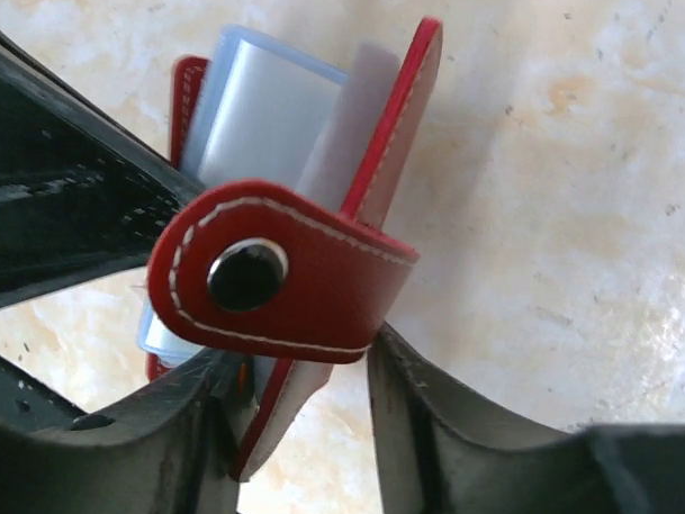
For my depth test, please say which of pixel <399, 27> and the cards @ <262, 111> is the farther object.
Pixel <399, 27> lies farther out.
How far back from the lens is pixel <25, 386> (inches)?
Roughly 10.1 inches from the viewpoint.
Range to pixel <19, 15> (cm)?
24.4 centimeters from the camera.
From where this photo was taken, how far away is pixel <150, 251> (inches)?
That's 4.7 inches.
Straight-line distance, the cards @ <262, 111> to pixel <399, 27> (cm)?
8.7 centimeters or so.
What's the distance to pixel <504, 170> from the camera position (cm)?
About 17.3 centimeters from the camera.
